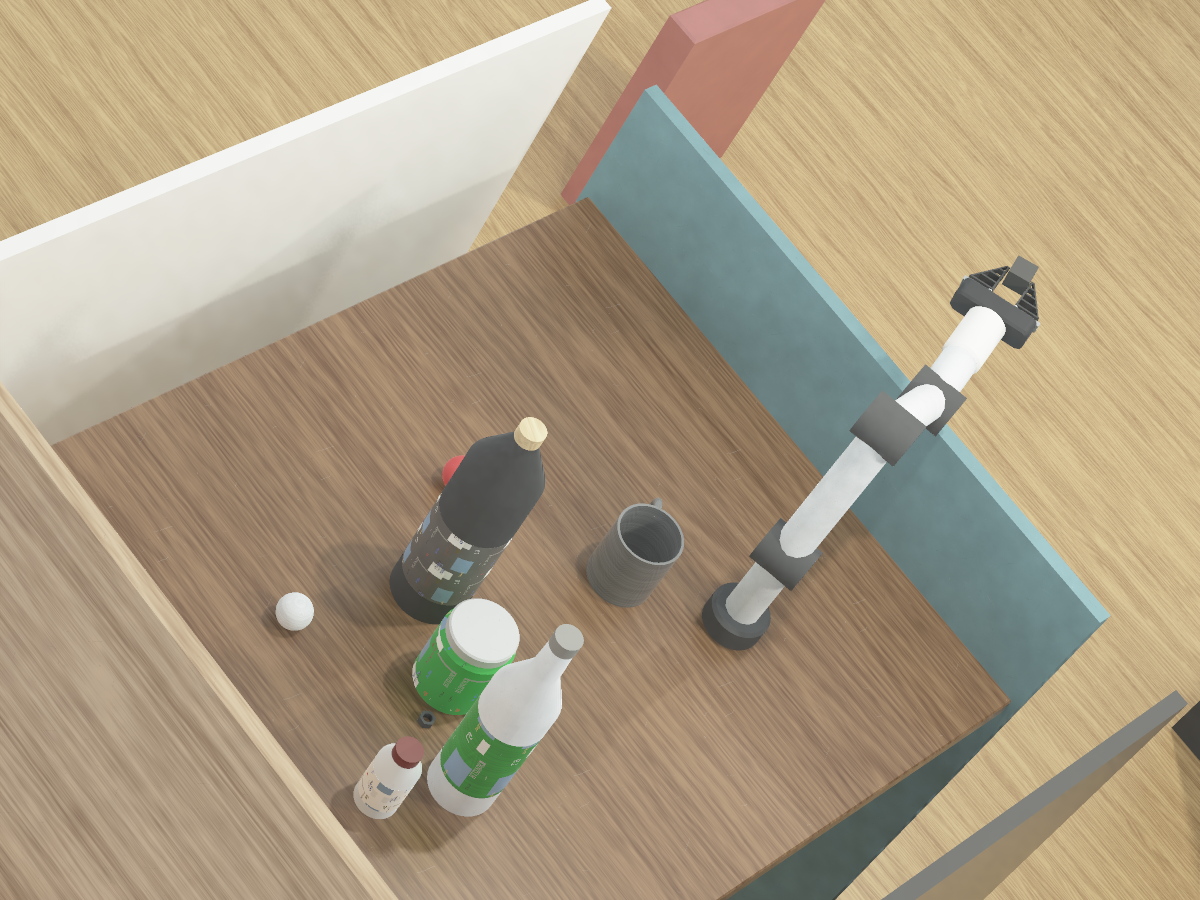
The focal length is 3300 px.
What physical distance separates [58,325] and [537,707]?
0.700 m

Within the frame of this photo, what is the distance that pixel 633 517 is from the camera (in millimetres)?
3625

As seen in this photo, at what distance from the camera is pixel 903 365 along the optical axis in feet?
17.540

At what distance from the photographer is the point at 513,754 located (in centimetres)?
330.2

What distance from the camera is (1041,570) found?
3.666m

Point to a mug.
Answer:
(635, 554)

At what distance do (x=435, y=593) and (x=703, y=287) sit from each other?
609 millimetres

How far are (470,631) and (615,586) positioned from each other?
0.263 metres

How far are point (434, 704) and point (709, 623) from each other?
1.193 ft

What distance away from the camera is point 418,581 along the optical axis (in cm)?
347.6

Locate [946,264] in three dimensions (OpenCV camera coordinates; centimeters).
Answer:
(58.0, -31.1, 551.8)

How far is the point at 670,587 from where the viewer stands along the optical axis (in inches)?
144.77

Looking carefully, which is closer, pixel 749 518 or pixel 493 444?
pixel 493 444

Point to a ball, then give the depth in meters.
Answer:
(294, 611), 3.417 meters

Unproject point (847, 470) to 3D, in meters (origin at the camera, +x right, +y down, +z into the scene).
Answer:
(0.259, 0.021, 3.455)

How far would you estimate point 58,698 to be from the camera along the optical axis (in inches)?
122.67

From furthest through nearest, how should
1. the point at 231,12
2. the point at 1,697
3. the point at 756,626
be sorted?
1. the point at 231,12
2. the point at 756,626
3. the point at 1,697

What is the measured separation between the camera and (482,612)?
11.203 ft

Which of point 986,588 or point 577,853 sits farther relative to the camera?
point 986,588
